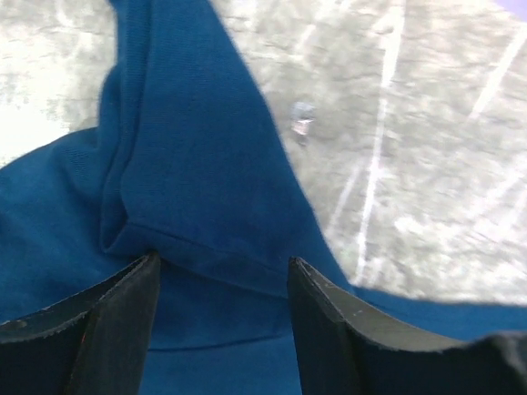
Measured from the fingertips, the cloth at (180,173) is 41mm away.
